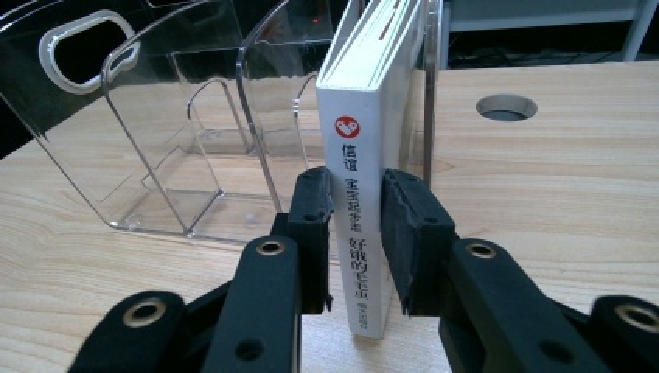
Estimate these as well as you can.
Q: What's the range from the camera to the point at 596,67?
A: About 32.9 centimeters
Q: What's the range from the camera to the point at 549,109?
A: About 28.9 centimeters
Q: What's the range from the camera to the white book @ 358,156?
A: About 9.1 centimeters
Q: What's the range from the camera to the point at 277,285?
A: About 6.1 centimeters
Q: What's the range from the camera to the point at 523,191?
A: About 22.3 centimeters
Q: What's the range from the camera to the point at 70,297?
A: About 22.0 centimeters
